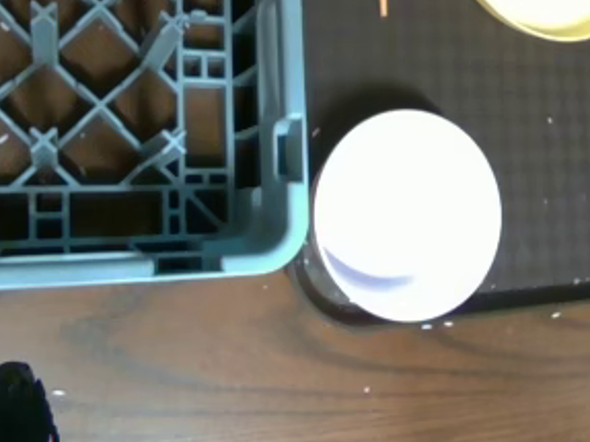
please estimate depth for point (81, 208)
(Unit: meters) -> approximately 0.355 m
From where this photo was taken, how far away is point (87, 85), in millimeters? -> approximately 358 mm
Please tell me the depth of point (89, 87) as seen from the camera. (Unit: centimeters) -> approximately 35.8 cm
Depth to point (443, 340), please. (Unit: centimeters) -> approximately 44.0 cm
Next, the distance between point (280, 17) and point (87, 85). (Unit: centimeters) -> approximately 12.0 cm
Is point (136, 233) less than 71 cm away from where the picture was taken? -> yes
